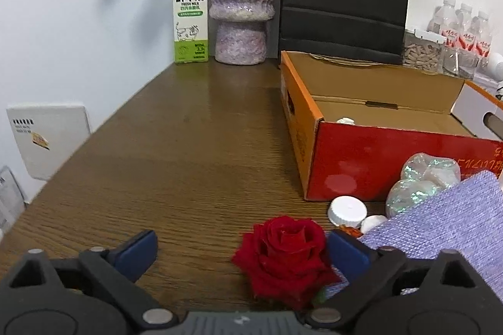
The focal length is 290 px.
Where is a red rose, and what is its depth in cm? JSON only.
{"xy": [284, 259], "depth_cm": 13.5}
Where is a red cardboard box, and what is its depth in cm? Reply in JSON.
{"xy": [404, 111], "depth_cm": 39.5}
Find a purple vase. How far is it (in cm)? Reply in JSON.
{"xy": [241, 9], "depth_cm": 48.9}
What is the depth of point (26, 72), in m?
0.738
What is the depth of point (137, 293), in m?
0.068
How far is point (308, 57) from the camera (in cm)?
37.3
